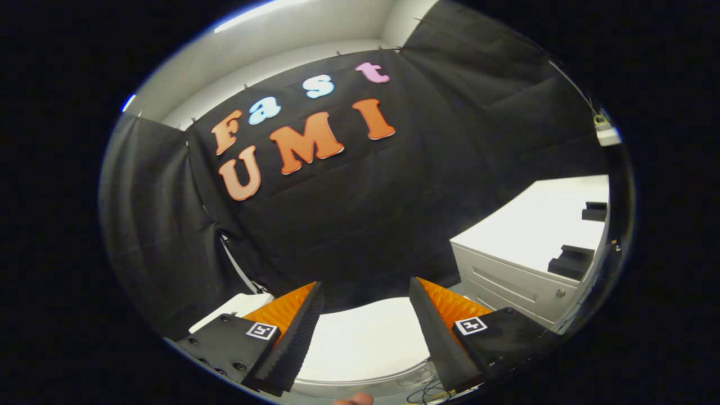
Camera distance of the spot at <367, 192>, in m? Answer in a sentence.
Answer:
From the lens, the spot at <367, 192> is about 1.076 metres away.
Tell me how far into the scene the spot at <265, 284> sits, measured from the camera. Report lengths in m. Answer in a sentence.
Answer:
Seen from the camera, the spot at <265, 284> lies at a depth of 1.204 metres.
Estimate the distance that separates the spot at <232, 201> and the spot at <410, 192>. Report lengths in m. Answer in a sentence.
Answer:
The distance from the spot at <232, 201> to the spot at <410, 192> is 1.270 metres.
How far does the camera sit from the spot at <431, 112>, in m? Answer in a sentence.
Answer:
In camera coordinates, the spot at <431, 112> has a depth of 1.050 metres.
